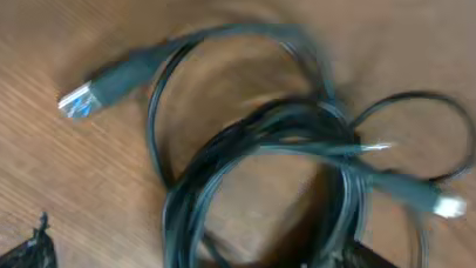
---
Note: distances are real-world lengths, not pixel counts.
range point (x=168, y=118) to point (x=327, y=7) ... 9.6 cm
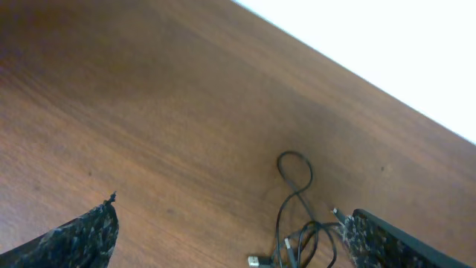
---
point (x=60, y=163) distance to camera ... 30.8 cm
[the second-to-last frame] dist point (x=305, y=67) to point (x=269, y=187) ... 5.9 cm
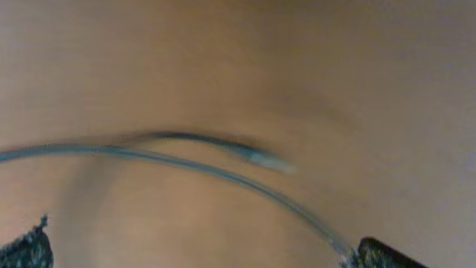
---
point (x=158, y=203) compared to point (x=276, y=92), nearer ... point (x=158, y=203)
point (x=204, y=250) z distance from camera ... 21.3 cm
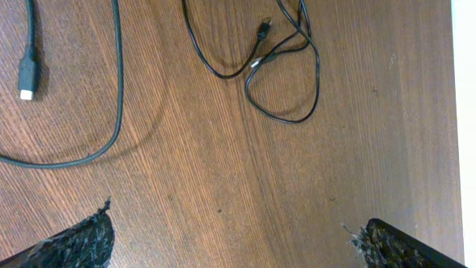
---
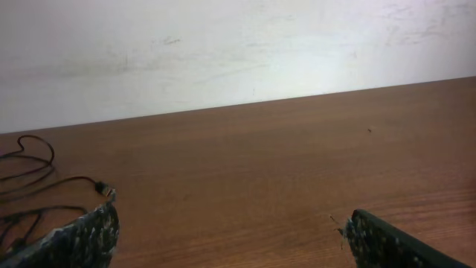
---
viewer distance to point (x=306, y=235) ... 28.0 cm
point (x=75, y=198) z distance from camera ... 36.1 cm
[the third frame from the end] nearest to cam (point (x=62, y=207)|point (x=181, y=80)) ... point (x=62, y=207)
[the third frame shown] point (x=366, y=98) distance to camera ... 27.0 cm
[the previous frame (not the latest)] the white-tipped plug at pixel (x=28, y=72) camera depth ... 20.1 cm
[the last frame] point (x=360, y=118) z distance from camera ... 51.6 cm
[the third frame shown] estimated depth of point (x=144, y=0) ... 18.6 cm
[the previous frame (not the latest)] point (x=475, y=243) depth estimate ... 51.2 cm
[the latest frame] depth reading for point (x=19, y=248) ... 28.9 cm
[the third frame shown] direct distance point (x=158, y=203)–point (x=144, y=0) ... 12.4 cm
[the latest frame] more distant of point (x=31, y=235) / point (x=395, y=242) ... point (x=31, y=235)
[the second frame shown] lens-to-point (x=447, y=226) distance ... 44.1 cm
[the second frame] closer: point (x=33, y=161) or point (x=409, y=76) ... point (x=33, y=161)
